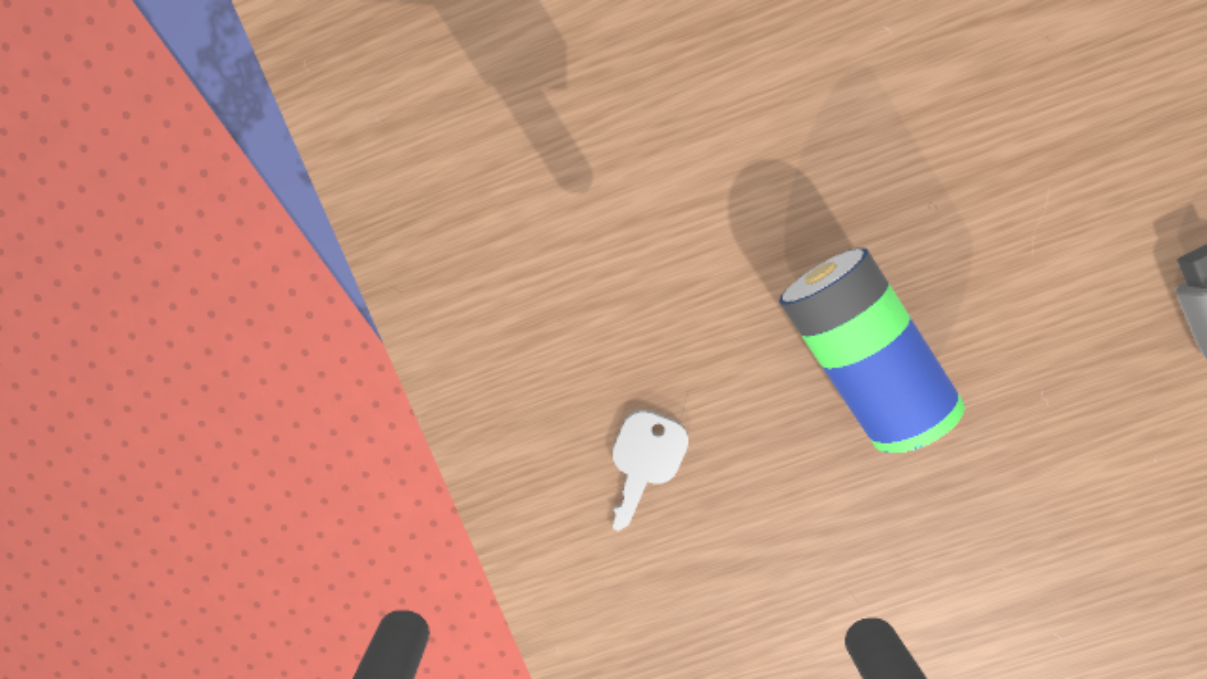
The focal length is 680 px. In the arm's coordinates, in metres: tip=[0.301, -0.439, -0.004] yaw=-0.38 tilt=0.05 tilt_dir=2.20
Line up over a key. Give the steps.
Key: pixel (645, 457)
Going straight down, the gripper lands at: (632, 473)
Offset right in the picture ≈ 0.004 m
Offset up in the picture ≈ 0.005 m
Picture right, in the arm's axes = (cos(yaw), sin(yaw)) = (cos(-0.38), sin(-0.38)) = (0.929, -0.371)
Picture up, in the arm's axes = (-sin(yaw), cos(yaw)) = (0.371, 0.929)
Move = offset right × picture right + offset up × picture up = 0.004 × (0.929, -0.371) + 0.005 × (0.371, 0.929) = (0.006, 0.003) m
New position = tip + move = (0.301, -0.439) + (0.006, 0.003) = (0.307, -0.436) m
Distance to move = √(0.006² + 0.003²) = 0.007 m
Lined up to begin with (within 0.02 m)? 0.007 < 0.02, so yes
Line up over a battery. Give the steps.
Battery: pixel (874, 351)
Going straight down, the gripper lands at: (632, 473)
Offset right in the picture ≈ 0.059 m
Offset up in the picture ≈ 0.044 m
Picture right, in the arm's axes = (cos(yaw), sin(yaw)) = (cos(-0.38), sin(-0.38)) = (0.929, -0.371)
Picture up, in the arm's axes = (-sin(yaw), cos(yaw)) = (0.371, 0.929)
Move = offset right × picture right + offset up × picture up = 0.059 × (0.929, -0.371) + 0.044 × (0.371, 0.929) = (0.071, 0.019) m
New position = tip + move = (0.301, -0.439) + (0.071, 0.019) = (0.372, -0.420) m
Distance to move = √(0.071² + 0.019²) = 0.073 m
Lined up to begin with (within 0.02 m)? 0.073 ≥ 0.02, so no
